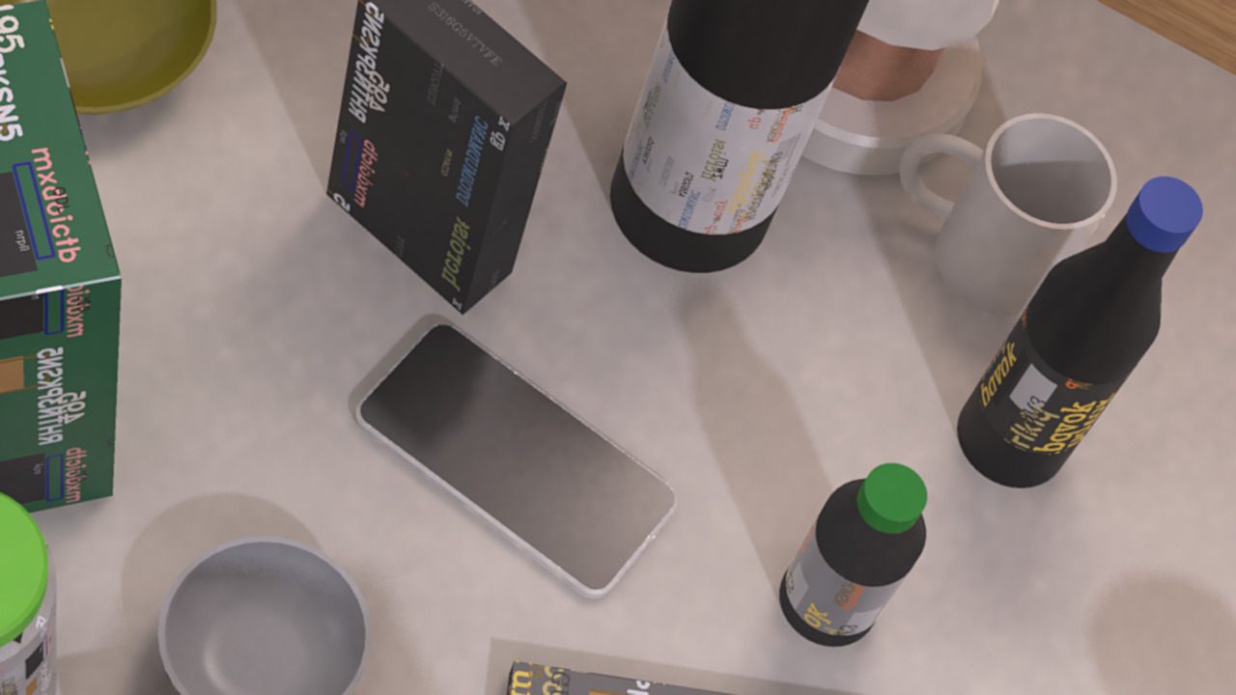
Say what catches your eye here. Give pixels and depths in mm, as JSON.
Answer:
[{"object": "bowl", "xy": [265, 623], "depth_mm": 1252}, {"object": "phone", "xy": [517, 459], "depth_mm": 1314}]

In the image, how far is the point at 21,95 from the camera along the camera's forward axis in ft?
3.700

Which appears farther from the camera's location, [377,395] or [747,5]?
[377,395]

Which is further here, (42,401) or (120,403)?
(120,403)

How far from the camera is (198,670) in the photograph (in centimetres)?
123.2

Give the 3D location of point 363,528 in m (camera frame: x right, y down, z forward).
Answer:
(-0.124, 0.089, 1.290)

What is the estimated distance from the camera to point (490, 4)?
57.40 inches

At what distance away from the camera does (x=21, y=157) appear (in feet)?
3.651

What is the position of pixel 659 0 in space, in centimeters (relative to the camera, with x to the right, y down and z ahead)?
(2.3, -19.5, 148.1)

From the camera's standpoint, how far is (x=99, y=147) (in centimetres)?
136.8

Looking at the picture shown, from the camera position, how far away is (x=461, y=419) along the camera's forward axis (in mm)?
1320

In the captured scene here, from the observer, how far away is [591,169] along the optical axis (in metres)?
1.417

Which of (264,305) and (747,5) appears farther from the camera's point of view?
(264,305)

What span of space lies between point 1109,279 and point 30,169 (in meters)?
0.490

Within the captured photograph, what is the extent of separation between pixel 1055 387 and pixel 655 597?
0.221 meters

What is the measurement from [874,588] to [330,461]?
0.276 m

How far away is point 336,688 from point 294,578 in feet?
0.197

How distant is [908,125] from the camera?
1426 mm
